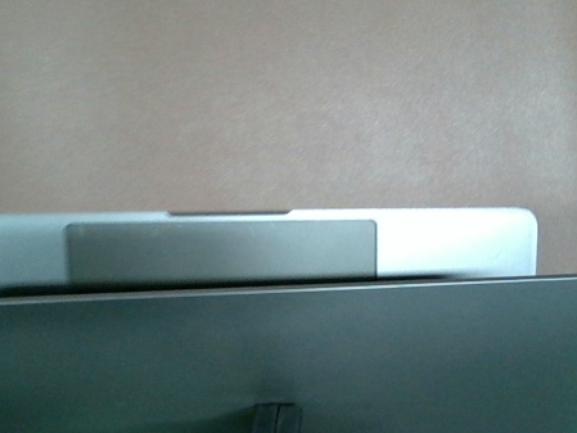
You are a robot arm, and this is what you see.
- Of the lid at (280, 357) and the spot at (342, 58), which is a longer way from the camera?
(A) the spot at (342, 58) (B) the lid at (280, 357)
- (A) the spot at (342, 58)
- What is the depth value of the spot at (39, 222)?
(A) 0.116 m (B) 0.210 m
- (B) 0.210 m
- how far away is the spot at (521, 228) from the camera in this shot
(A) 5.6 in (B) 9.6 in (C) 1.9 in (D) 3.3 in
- (B) 9.6 in
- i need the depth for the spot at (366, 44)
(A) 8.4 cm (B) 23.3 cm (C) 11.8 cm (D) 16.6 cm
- (B) 23.3 cm
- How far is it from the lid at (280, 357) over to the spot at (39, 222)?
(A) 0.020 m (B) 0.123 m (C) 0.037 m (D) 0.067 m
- (B) 0.123 m
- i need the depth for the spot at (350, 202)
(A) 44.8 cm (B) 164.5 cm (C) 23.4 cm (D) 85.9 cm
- (C) 23.4 cm
